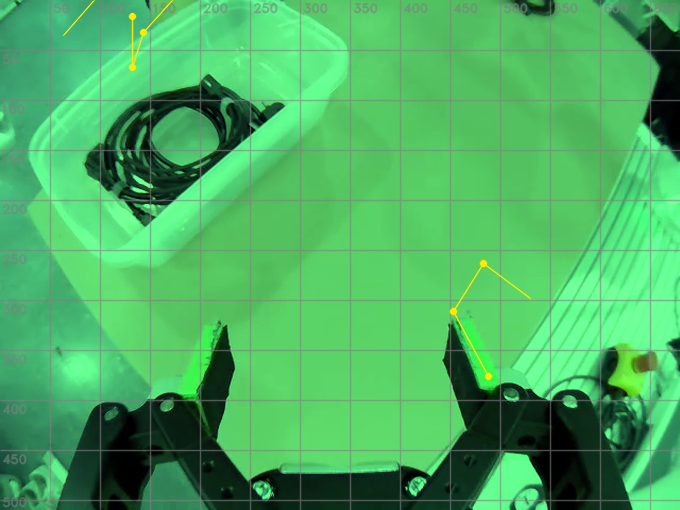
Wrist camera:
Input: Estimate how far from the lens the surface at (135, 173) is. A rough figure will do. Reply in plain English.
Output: 0.38 m, roughly.
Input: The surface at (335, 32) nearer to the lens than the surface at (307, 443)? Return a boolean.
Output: False
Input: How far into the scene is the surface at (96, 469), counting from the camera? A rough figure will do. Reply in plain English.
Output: It's roughly 0.07 m from the lens.
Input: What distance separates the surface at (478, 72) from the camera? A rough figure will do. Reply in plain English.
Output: The camera is 0.52 m from the surface at (478, 72).
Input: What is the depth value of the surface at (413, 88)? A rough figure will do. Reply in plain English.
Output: Approximately 0.50 m.
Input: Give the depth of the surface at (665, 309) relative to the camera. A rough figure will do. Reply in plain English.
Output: 0.63 m from the camera.
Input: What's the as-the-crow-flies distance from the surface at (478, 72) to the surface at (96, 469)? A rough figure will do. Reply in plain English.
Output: Approximately 0.63 m.
